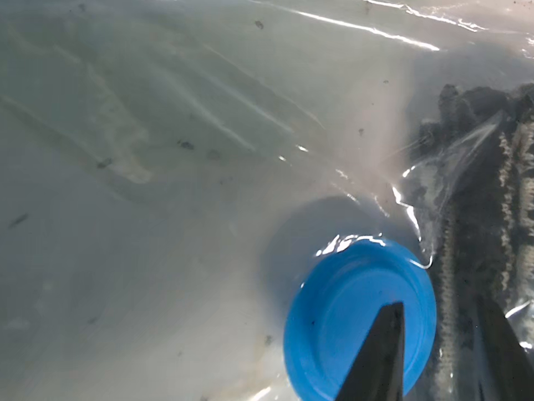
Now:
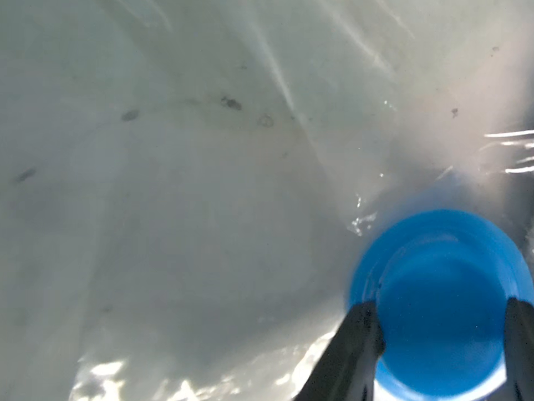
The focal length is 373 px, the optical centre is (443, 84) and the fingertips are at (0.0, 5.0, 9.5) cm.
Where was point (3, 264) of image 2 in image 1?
[0, 293]
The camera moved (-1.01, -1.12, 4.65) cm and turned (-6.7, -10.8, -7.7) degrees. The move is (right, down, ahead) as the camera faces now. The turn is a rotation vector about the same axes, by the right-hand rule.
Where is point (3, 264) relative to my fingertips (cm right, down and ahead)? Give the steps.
In image 1: (0, 293)
Lens distortion: small
Corrected for the turn = (0, 293) rotated by (6.7, 10.8, 7.7) degrees = (138, 166)
Shift in x = 138 - 3 = 135 px
Pixels from centre = 138 - 443 = -305 px
Depth = (focal length × move right - pixels from centre × move ahead) / shift = (373 × (-1.01) - (-305) × 4.65) / 135 = (-376.73 - (-1418.25)) / 135 = 1041.52 / 135 = 7.7 cm
Right of the camera ≈ -9.1 cm
Down from the camera ≈ 3.5 cm
Offset = (right, down, depth) - fingertips = (-9.1, 3.5, 7.7) - (0.0, 5.0, 9.5) = (-9.1, -1.5, -1.8) cm
Would closing now pinch that exact spot? no
